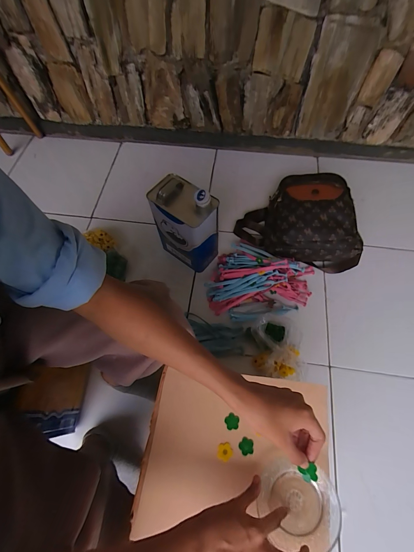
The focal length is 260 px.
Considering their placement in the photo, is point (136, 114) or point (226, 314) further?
point (136, 114)

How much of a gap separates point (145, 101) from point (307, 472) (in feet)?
3.56

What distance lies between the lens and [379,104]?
0.83m

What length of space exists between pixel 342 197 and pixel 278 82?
419mm

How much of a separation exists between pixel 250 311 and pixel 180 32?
2.640 feet

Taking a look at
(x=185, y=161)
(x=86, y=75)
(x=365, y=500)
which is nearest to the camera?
(x=365, y=500)

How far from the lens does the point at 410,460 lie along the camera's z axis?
24.13 inches

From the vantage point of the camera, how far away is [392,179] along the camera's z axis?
38.59 inches

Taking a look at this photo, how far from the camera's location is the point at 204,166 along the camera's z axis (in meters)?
1.07

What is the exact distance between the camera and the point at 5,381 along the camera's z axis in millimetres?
376

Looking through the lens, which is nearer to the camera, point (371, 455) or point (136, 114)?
point (371, 455)

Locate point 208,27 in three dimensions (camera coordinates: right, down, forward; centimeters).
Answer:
(0.4, -68.0, 71.8)

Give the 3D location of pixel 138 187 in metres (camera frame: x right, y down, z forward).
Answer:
(-0.308, -0.398, 1.178)

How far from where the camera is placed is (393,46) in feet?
2.30

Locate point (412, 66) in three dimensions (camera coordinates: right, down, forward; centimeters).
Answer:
(57.8, -58.8, 73.6)

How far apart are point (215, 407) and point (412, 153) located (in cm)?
109.0

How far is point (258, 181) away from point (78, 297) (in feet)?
3.15

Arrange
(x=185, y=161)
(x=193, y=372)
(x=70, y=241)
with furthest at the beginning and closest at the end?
(x=185, y=161) > (x=193, y=372) > (x=70, y=241)

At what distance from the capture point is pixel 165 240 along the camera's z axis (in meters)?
0.78

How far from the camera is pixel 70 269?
0.26 meters

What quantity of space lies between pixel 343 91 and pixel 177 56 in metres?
0.52

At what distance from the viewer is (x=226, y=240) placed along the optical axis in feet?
2.88

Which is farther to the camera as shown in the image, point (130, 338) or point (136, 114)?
point (136, 114)
